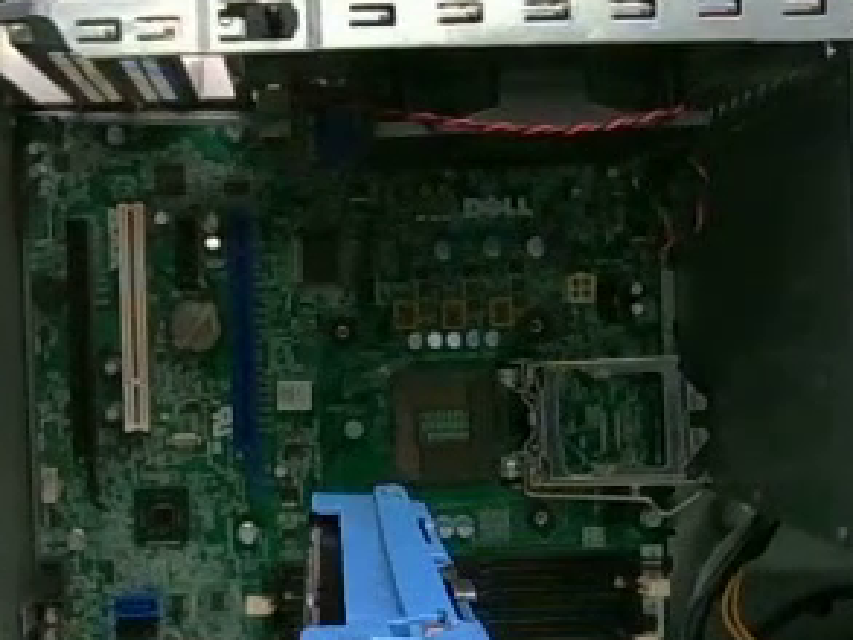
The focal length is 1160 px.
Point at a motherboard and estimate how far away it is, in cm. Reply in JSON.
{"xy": [272, 321], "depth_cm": 44.3}
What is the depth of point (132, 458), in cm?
44.2
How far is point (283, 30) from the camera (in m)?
0.29
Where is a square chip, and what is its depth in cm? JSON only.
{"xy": [446, 408], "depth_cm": 44.5}
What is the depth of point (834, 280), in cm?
32.2
